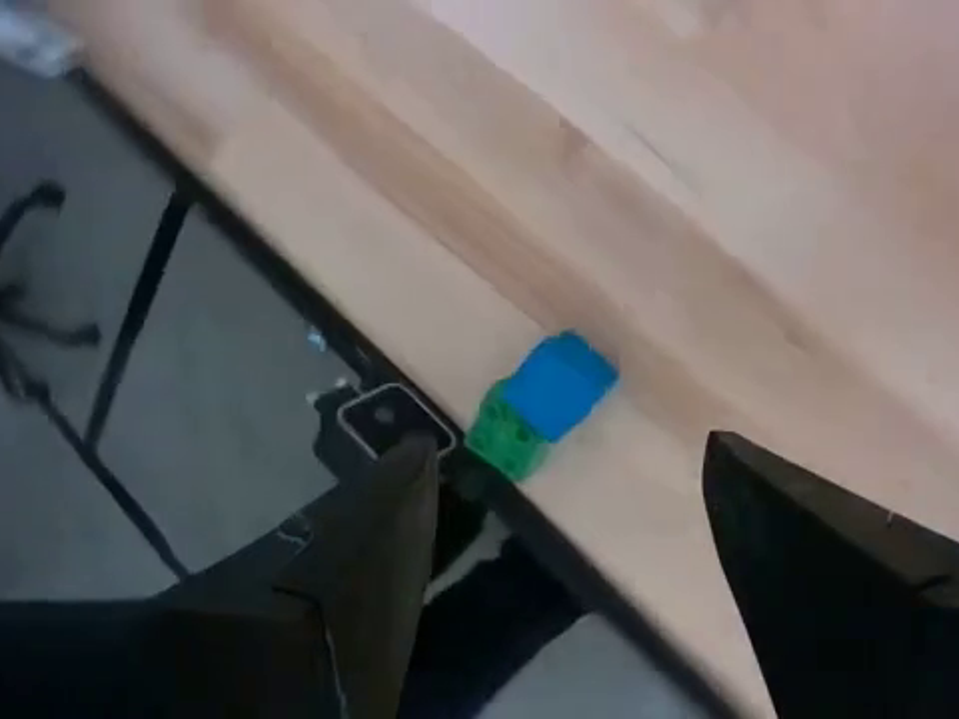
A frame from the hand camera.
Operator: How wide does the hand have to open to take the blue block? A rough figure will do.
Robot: 4 cm
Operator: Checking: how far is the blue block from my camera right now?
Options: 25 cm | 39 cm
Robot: 25 cm
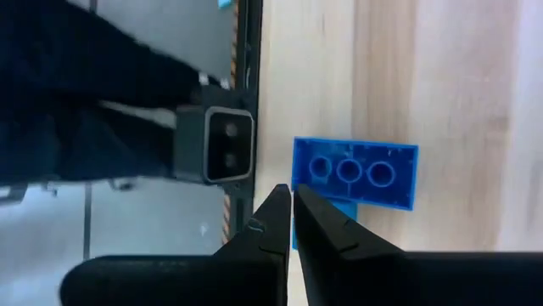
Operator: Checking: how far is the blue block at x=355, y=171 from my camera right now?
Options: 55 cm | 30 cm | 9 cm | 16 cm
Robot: 16 cm
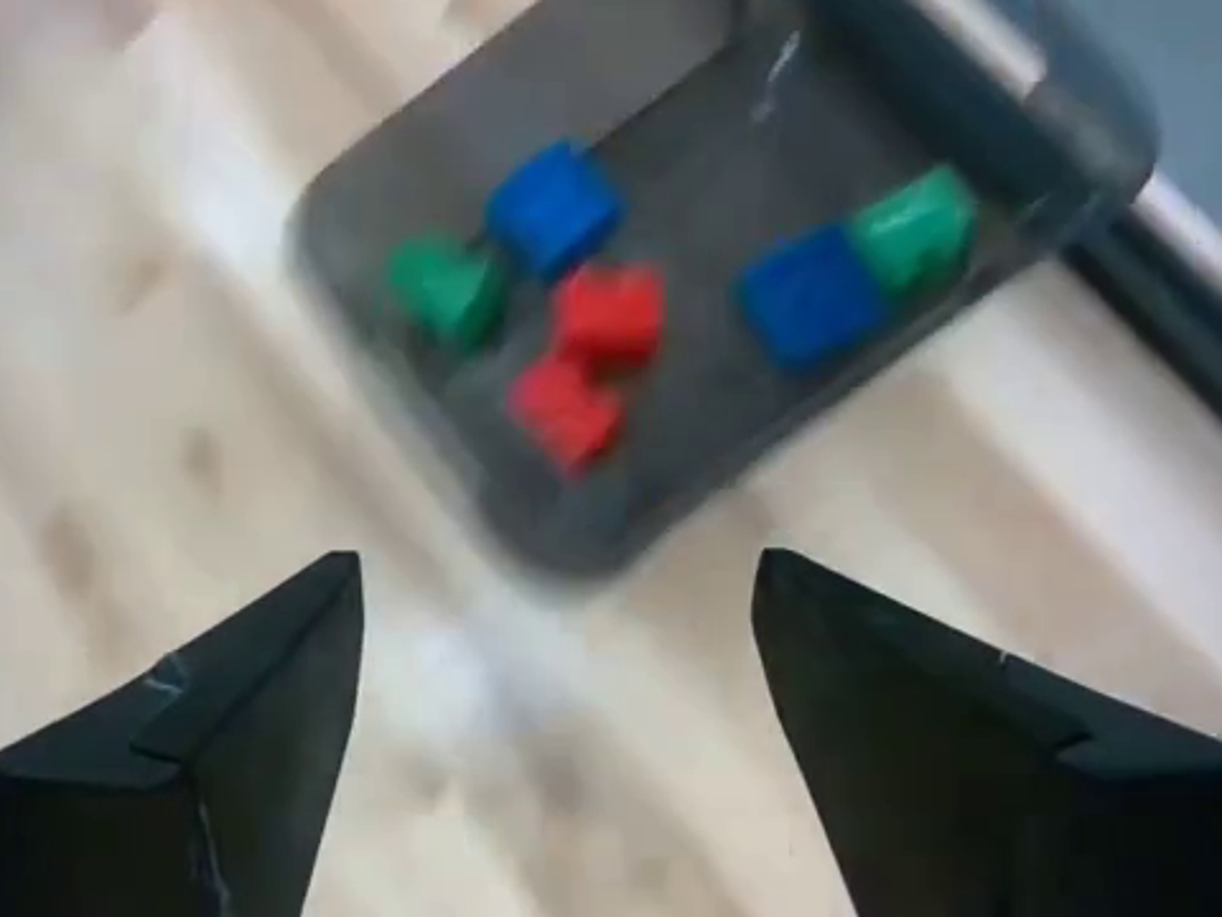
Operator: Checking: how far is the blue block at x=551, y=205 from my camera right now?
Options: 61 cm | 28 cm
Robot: 28 cm
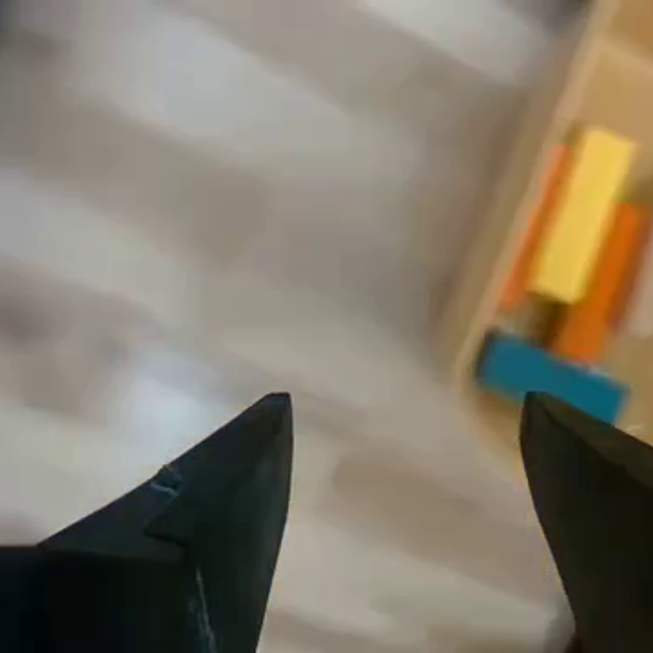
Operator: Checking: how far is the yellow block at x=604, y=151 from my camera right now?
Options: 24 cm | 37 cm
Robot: 24 cm
